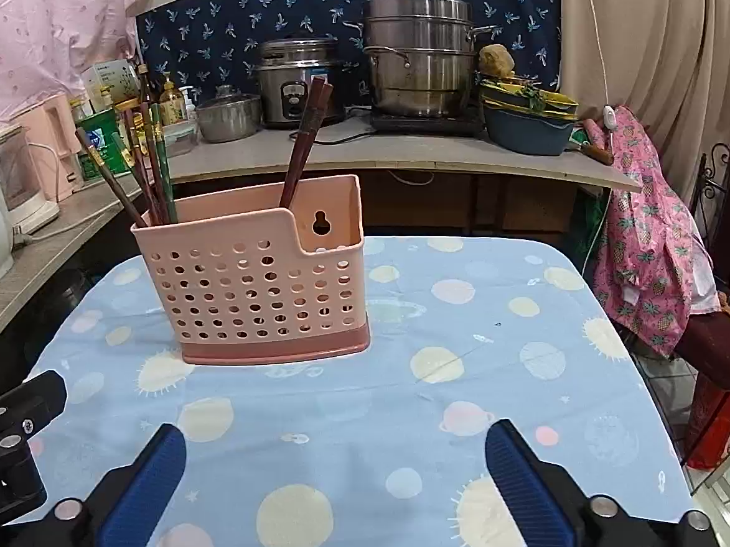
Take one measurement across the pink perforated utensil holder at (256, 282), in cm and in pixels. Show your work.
Actual size ≈ 15.9 cm
Opposite edges: (243, 188), (265, 363)
Size in the image = sqrt((265 - 243)^2 + (363 - 188)^2) = 176 px
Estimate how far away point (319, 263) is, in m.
0.295
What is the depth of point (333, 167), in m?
0.708
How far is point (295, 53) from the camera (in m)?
0.826
